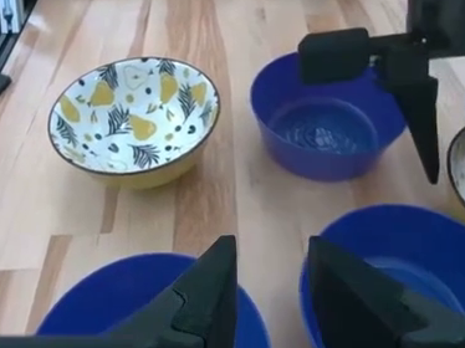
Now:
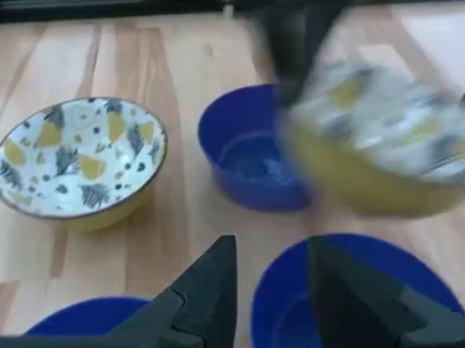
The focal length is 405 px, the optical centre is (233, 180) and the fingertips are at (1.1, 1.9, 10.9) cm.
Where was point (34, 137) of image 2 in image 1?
[88, 95]
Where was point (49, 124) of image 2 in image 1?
[102, 83]
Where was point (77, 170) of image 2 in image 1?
[129, 130]
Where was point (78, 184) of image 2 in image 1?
[129, 144]
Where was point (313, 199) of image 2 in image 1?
[366, 169]
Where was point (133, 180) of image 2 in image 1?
[183, 142]
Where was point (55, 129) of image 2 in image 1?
[108, 88]
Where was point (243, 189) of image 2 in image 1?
[293, 156]
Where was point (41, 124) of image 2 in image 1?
[95, 83]
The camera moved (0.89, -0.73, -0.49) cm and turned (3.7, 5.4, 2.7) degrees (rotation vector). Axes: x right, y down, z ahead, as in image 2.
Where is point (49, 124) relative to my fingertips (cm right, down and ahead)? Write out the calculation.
Same point in image 1: (102, 83)
Lens distortion: small
With the camera's turn undone = (102, 83) rotated by (-3.7, -5.4, -2.7) degrees = (56, 115)
Shift in y = 115 - 124 = -9 px, too small to triangulate
Estimated depth: about 31.3 cm
Right of the camera: about -14.4 cm
Down from the camera: about -4.3 cm
Offset = (right, down, depth) - fingertips = (-14.4, -4.3, 31.3) - (1.1, 1.9, 10.9) = (-15.5, -6.2, 20.4) cm
If I closed now, would that point be between the fingertips? no
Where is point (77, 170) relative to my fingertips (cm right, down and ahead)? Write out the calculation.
Same point in image 1: (129, 130)
Lens distortion: small
With the camera's turn undone = (129, 130) rotated by (-3.7, -5.4, -2.7) degrees = (86, 161)
Shift in x = 86 - 77 = 9 px, too small to triangulate
Estimated depth: about 32.4 cm
Right of the camera = (x - centre x) * depth / focal length = (77 - 233) * 32.4 / 405 = -12.5 cm
Down from the camera = (y - centre y) * depth / focal length = (170 - 180) * 32.4 / 405 = -0.8 cm
Offset = (right, down, depth) - fingertips = (-12.5, -0.8, 32.4) - (1.1, 1.9, 10.9) = (-13.6, -2.7, 21.5) cm
If I closed now, would that point be between the fingertips? no
